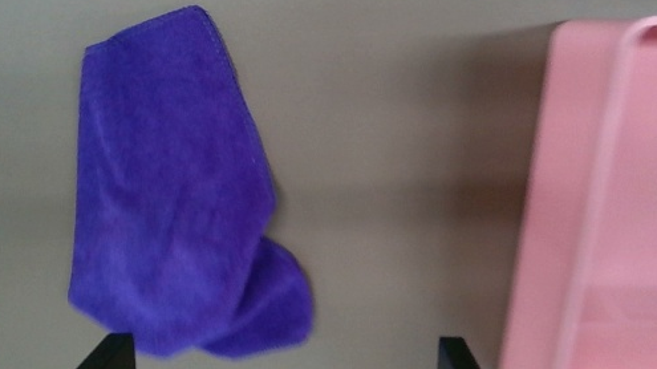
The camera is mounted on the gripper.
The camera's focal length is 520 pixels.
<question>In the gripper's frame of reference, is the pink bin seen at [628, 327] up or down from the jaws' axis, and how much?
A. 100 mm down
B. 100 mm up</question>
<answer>A</answer>
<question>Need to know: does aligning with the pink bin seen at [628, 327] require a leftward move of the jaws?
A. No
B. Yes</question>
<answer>A</answer>
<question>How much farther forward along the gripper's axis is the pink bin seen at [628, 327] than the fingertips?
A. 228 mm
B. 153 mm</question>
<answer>A</answer>
